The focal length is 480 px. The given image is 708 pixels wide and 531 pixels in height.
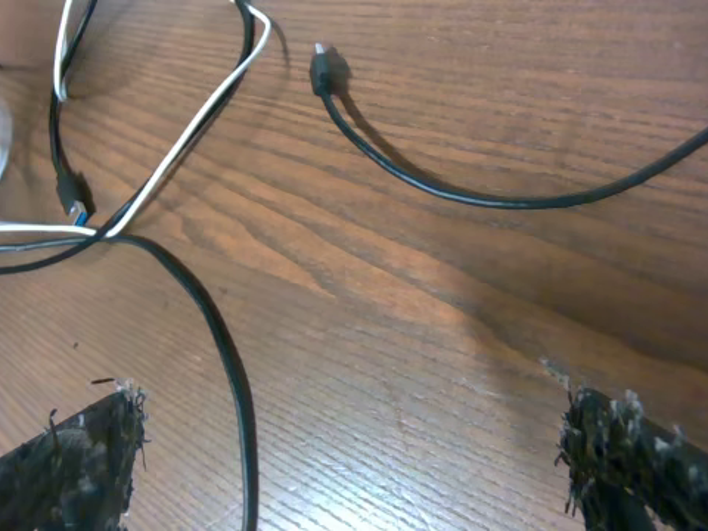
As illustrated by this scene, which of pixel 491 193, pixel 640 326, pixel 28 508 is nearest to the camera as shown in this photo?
pixel 28 508

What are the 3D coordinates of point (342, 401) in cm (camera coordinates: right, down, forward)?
(-0.5, 5.8, 20.4)

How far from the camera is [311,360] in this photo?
0.704ft

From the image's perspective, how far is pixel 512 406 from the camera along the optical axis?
0.18m

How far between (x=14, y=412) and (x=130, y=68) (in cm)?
23.6

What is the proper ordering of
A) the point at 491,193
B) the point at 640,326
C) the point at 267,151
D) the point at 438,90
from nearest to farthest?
the point at 640,326
the point at 491,193
the point at 438,90
the point at 267,151

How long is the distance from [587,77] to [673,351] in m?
0.12

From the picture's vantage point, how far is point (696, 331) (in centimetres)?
16.5

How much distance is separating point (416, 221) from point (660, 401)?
11.2 cm

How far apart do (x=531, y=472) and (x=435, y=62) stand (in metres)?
0.19

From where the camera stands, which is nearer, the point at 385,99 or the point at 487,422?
the point at 487,422

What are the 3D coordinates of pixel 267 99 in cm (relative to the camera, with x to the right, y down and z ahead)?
(-4.9, -9.5, 27.1)

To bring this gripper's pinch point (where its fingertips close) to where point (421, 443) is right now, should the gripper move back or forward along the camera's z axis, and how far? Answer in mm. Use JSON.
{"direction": "forward", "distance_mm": 92}

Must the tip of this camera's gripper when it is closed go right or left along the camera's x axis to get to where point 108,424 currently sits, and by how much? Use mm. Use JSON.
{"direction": "left", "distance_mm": 46}

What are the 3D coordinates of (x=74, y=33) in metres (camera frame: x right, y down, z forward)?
(-0.223, -0.186, 0.372)

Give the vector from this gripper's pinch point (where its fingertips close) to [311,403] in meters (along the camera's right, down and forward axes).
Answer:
(-0.016, 0.026, 0.113)

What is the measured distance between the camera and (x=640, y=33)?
0.20m

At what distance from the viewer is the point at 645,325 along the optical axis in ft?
0.56

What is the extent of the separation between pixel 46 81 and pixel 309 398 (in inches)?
13.39

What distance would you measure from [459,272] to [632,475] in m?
0.13

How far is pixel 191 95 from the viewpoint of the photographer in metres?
0.30

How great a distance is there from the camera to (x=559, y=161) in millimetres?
199

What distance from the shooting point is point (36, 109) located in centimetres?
36.1

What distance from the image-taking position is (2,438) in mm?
272

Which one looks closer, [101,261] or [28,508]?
[28,508]

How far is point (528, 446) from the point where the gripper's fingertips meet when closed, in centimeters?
10.7

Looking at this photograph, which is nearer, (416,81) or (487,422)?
(487,422)
